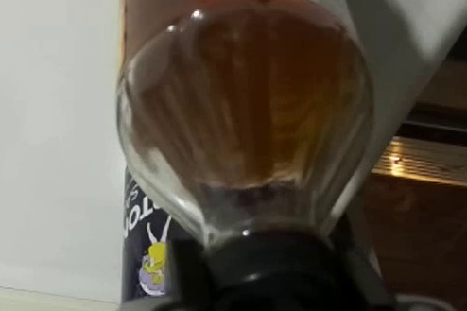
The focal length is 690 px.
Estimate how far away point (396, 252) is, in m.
1.661
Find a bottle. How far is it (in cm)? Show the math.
Location: (245, 102)
Opposite edges: (119, 82), (369, 82)
Size in pixels = 369 - 119 = 250 px
True size ≈ 6.4 cm
Depth = focal length · true size / size in pixels = 690 · 6.4 / 250 = 17.7 cm
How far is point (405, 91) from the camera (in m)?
0.340
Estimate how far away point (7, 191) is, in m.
0.396
